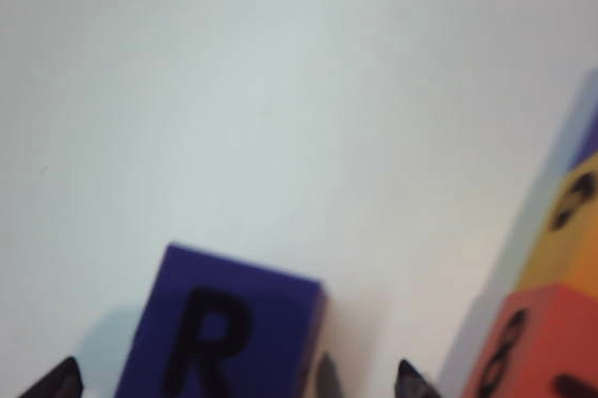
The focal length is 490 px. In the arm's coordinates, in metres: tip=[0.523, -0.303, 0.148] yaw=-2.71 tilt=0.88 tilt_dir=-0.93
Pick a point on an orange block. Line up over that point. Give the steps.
Orange block: pixel (542, 382)
Going straight down, the gripper lands at: (287, 372)
Gap right in the image ≈ 0.066 m
Gap up in the image ≈ -0.001 m
Image right, in the arm's axes = (cos(yaw), sin(yaw)) = (cos(-2.71), sin(-2.71)) = (-0.908, -0.418)
Image up, in the arm's axes = (-sin(yaw), cos(yaw)) = (0.418, -0.908)
Move = gap right × image right + gap up × image up = 0.066 × (-0.908, -0.418) + (-0.001) × (0.418, -0.908) = (-0.060, -0.027) m
Goal = tip + move = (0.523, -0.303) + (-0.060, -0.027) = (0.463, -0.330) m
Length of the move = √((-0.060)² + (-0.027)²) = 0.066 m
Lined up to begin with (within 0.02 m)? 0.066 ≥ 0.02, so no
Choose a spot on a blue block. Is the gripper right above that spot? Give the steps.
Blue block: pixel (219, 358)
Going straight down, the gripper lands at: (287, 372)
Gap right in the image ≈ -0.019 m
Gap up in the image ≈ 0.003 m
Image right, in the arm's axes = (cos(yaw), sin(yaw)) = (cos(-2.71), sin(-2.71)) = (-0.908, -0.418)
Image up, in the arm's axes = (-sin(yaw), cos(yaw)) = (0.418, -0.908)
Move = gap right × image right + gap up × image up = -0.019 × (-0.908, -0.418) + 0.003 × (0.418, -0.908) = (0.019, 0.005) m
Goal = tip + move = (0.523, -0.303) + (0.019, 0.005) = (0.542, -0.298) m
Length of the move = √(0.019² + 0.005²) = 0.01965 m
Lined up (within 0.02 m)? 0.01965 < 0.02, so yes
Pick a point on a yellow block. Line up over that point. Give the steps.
Yellow block: pixel (575, 251)
Going straight down, the gripper lands at: (287, 372)
Gap right in the image ≈ 0.079 m
Gap up in the image ≈ 0.034 m
Image right, in the arm's axes = (cos(yaw), sin(yaw)) = (cos(-2.71), sin(-2.71)) = (-0.908, -0.418)
Image up, in the arm's axes = (-sin(yaw), cos(yaw)) = (0.418, -0.908)
Move = gap right × image right + gap up × image up = 0.079 × (-0.908, -0.418) + 0.034 × (0.418, -0.908) = (-0.058, -0.064) m
Goal = tip + move = (0.523, -0.303) + (-0.058, -0.064) = (0.465, -0.367) m
Length of the move = √((-0.058)² + (-0.064)²) = 0.086 m
Lined up to begin with (within 0.02 m)? 0.086 ≥ 0.02, so no
